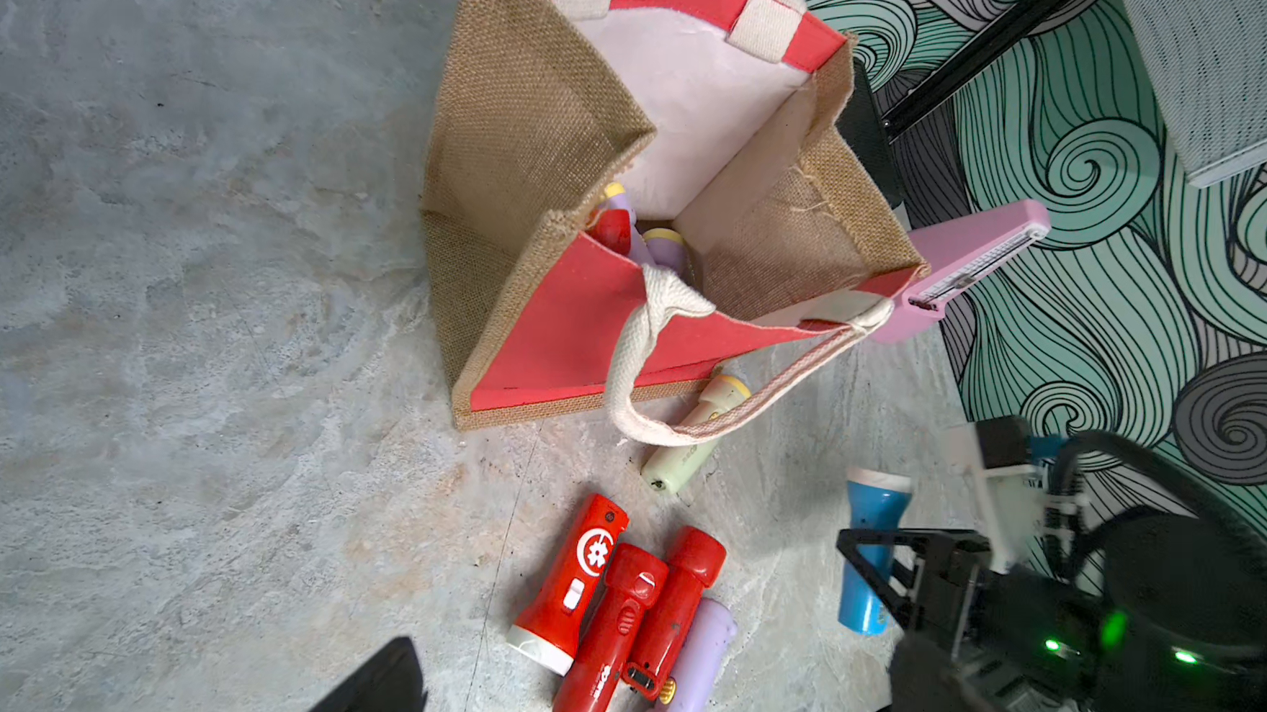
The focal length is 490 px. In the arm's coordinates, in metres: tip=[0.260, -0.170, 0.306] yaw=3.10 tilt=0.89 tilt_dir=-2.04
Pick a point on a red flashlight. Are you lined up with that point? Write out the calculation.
Red flashlight: at (636, 574)
Spot straight below the gripper: (464, 578)
Offset right in the image ≈ 0.117 m
Offset up in the image ≈ 0.001 m
Image right, in the arm's axes = (cos(yaw), sin(yaw)) = (cos(3.10), sin(3.10)) = (-0.999, 0.042)
Image up, in the arm's axes = (-sin(yaw), cos(yaw)) = (-0.042, -0.999)
Move = offset right · image right + offset up · image up = 0.117 · (-0.999, 0.042) + 0.001 · (-0.042, -0.999) = (-0.117, 0.004) m
Goal = tip + move = (0.260, -0.170) + (-0.117, 0.004) = (0.143, -0.166) m
Distance to move = √((-0.117)² + 0.004²) = 0.117 m
Lined up (within 0.02 m)? 0.117 ≥ 0.02, so no
